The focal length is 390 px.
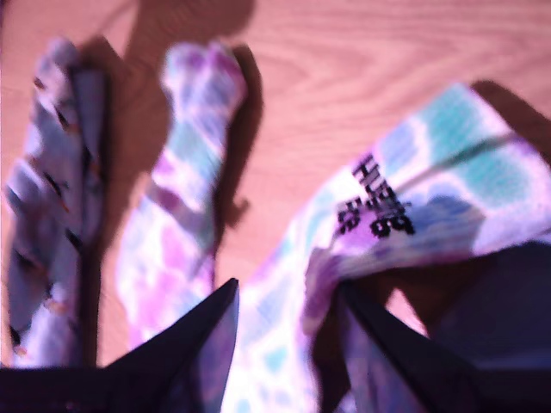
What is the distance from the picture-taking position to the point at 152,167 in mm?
271

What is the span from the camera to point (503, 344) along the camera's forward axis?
0.472 ft

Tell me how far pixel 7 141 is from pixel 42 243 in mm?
192

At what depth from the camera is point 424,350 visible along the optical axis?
8.5 cm

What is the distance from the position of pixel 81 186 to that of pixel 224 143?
0.476ft

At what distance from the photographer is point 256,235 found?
0.215 metres

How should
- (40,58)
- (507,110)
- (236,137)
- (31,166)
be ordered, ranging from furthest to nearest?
1. (40,58)
2. (31,166)
3. (236,137)
4. (507,110)

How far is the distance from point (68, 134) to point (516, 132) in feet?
0.907

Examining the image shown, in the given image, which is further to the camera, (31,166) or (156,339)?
(31,166)

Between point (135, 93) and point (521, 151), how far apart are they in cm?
25.2

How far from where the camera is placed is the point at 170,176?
0.210 metres

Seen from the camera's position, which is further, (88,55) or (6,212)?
(6,212)

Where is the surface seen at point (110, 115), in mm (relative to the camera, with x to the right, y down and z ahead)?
(-132, -72, 302)

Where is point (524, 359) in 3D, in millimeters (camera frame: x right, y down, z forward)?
(87, 54, 139)

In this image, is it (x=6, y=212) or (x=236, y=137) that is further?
(x=6, y=212)

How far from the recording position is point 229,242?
0.744 feet

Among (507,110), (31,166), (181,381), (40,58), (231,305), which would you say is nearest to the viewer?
(181,381)

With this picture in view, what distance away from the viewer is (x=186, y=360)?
0.082 meters

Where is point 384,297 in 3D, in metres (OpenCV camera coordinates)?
(0.045, 0.039, 0.172)

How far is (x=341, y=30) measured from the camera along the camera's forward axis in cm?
18.8

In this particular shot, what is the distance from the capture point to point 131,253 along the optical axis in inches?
9.61

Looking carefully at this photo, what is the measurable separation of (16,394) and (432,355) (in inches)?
2.94
